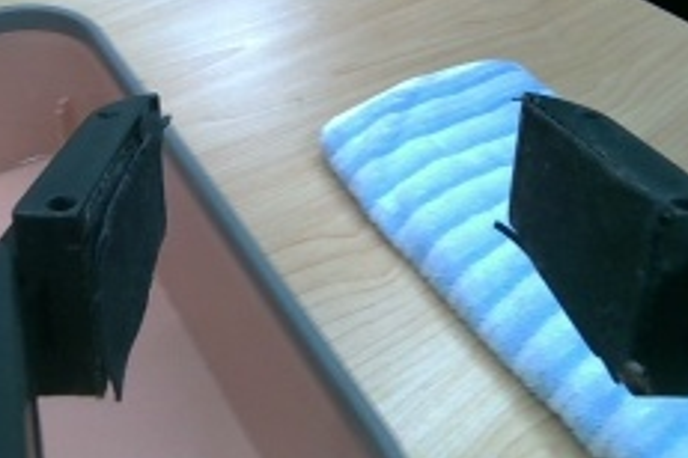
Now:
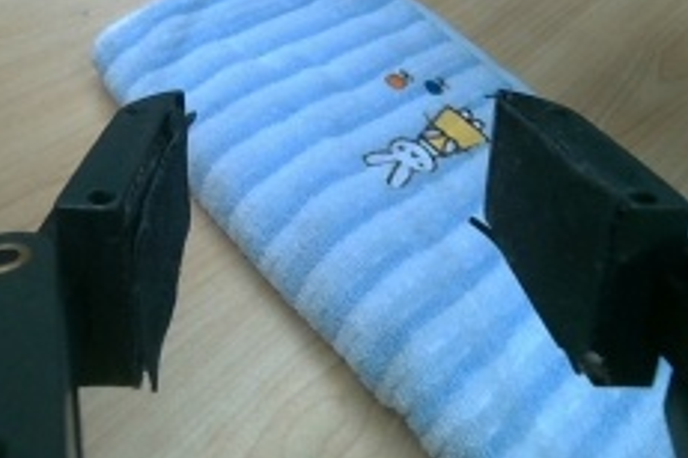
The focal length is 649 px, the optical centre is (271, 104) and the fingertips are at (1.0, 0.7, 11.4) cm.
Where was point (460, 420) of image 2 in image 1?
out of view
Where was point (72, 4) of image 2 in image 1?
[289, 91]
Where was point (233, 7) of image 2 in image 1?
[434, 108]
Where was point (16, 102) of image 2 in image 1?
[256, 172]
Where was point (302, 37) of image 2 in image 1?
[492, 138]
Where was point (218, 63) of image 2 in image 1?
[427, 156]
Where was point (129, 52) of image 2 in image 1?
[355, 140]
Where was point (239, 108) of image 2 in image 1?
[451, 196]
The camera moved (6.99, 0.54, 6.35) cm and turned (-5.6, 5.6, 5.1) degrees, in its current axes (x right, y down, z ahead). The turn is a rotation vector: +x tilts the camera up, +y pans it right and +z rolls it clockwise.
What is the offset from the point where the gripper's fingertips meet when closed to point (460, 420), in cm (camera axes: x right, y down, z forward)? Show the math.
Match in image 1: out of view, so can't triangulate
Estimated depth ≈ 17.9 cm
Right of the camera = (x - centre x) · depth / focal length = (460 - 271) · 17.9 / 649 = 5.2 cm
Down from the camera = (y - centre y) · depth / focal length = (420 - 104) · 17.9 / 649 = 8.7 cm
From the fingertips = (right, down, depth) - fingertips = (5.2, 8.7, 17.9) - (1.0, 0.7, 11.4) = (4.2, 8.0, 6.5) cm
Between the fingers? no
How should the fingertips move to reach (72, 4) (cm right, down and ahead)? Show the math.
Match in image 1: (289, 91)
Lens distortion: small
Without the rotation = (289, 91) rotated by (5.6, -5.6, -5.1) degrees = (221, 28)
Parallax in x = 221 - 72 = 149 px
Pixels from centre = 221 - 271 = -50 px
Depth = (focal length · move right - pixels from centre · move ahead) / parallax = (649 · 6.99 - (-50) · 6.35) / 149 = (4536.51 - (-317.5)) / 149 = 4854.01 / 149 = 32.6 cm
Right of the camera = (x - centre x) · depth / focal length = (72 - 271) · 32.6 / 649 = -10.0 cm
Down from the camera = (y - centre y) · depth / focal length = (4 - 104) · 32.6 / 649 = -5.0 cm
From the fingertips = (right, down, depth) - fingertips = (-10.0, -5.0, 32.6) - (1.0, 0.7, 11.4) = (-11.0, -5.7, 21.2) cm
Between the fingers? no
